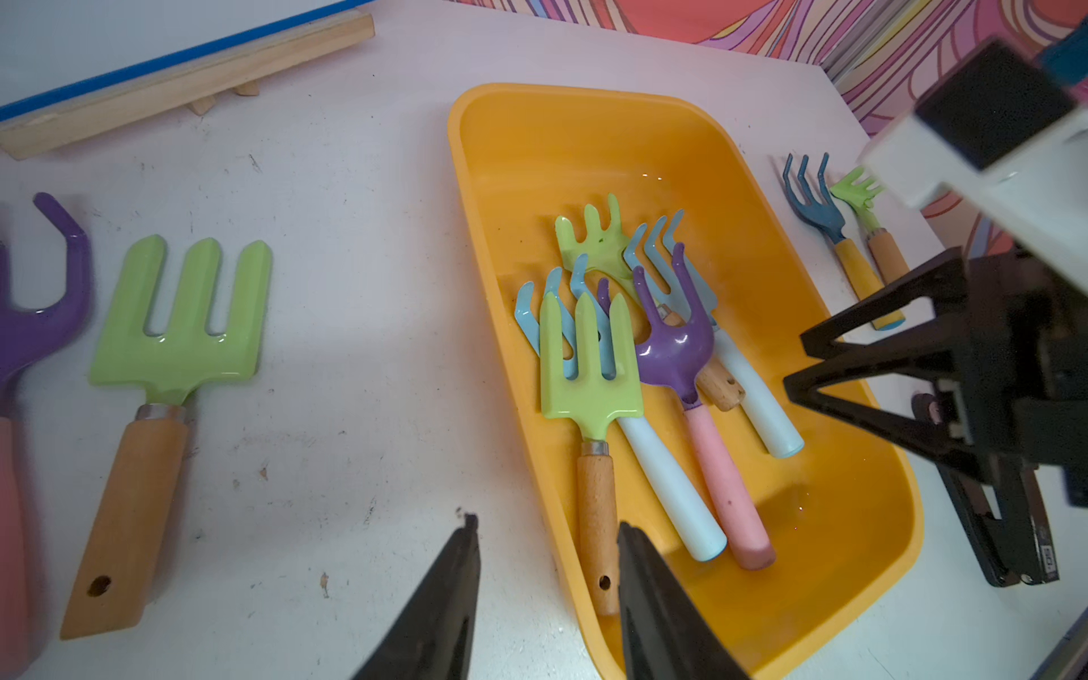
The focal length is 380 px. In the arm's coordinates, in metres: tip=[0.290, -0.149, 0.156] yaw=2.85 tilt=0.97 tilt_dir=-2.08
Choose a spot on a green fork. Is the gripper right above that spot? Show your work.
Green fork: pixel (177, 329)
Going straight down, the gripper lands at: (468, 544)
Gap right in the picture ≈ -0.169 m
Gap up in the picture ≈ 0.100 m
Picture right, in the arm's axes = (cos(yaw), sin(yaw)) = (cos(2.85), sin(2.85)) = (-0.958, 0.287)
Picture up, in the arm's axes = (-sin(yaw), cos(yaw)) = (-0.287, -0.958)
Move = gap right * picture right + gap up * picture up = -0.169 * (-0.958, 0.287) + 0.100 * (-0.287, -0.958) = (0.133, -0.144) m
New position = tip + move = (0.290, -0.149) + (0.133, -0.144) = (0.423, -0.293) m
Distance to move = sqrt(0.133^2 + (-0.144)^2) = 0.196 m
Lined up (within 0.02 m)? 0.196 >= 0.02, so no
